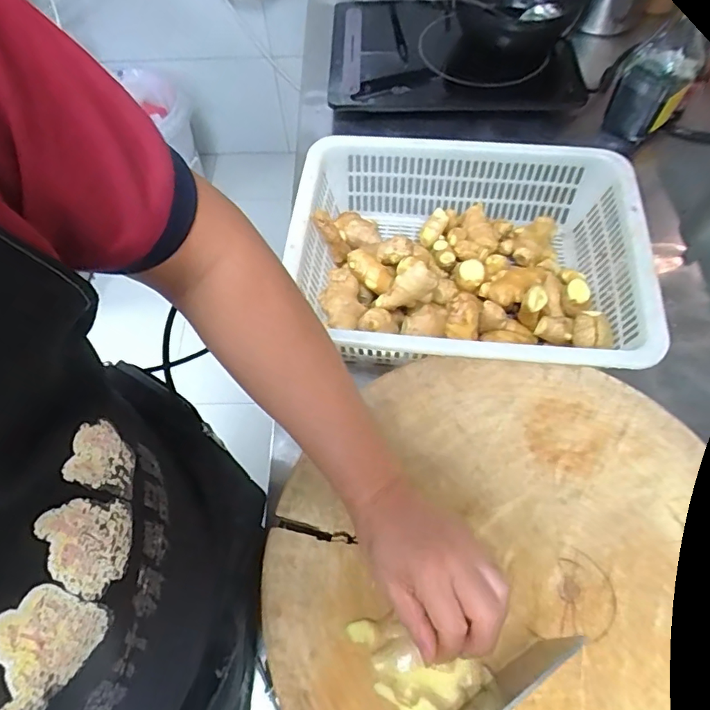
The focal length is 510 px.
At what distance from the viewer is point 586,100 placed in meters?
0.727

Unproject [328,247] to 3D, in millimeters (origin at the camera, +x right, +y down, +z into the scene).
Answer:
(-32, -131, 616)

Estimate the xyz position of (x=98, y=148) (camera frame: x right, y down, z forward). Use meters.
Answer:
(-0.128, -0.103, 0.254)

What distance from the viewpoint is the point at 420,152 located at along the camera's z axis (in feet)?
2.066

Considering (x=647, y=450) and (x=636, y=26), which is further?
(x=636, y=26)

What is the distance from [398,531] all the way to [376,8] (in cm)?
103.4

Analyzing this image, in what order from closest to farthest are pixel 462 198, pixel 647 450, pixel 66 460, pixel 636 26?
pixel 66 460 < pixel 647 450 < pixel 462 198 < pixel 636 26

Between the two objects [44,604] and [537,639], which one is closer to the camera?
[44,604]

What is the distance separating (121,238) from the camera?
0.894ft

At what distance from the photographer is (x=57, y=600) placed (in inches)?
7.79

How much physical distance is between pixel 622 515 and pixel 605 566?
44 mm

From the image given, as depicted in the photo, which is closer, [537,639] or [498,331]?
[537,639]

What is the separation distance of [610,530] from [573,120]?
1.906ft

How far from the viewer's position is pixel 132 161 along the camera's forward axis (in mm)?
271

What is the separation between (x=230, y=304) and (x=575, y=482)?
12.70 inches

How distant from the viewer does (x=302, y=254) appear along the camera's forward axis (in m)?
0.599

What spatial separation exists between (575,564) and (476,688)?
0.406 feet

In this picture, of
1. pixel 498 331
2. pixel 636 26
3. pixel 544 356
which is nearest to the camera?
pixel 544 356

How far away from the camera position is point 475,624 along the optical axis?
34.2 cm

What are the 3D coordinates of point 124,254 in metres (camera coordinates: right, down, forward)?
(-0.127, -0.055, 0.279)

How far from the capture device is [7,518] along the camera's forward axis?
7.85 inches

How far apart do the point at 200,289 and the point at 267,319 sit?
4.8cm

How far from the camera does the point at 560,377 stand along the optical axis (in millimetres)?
474
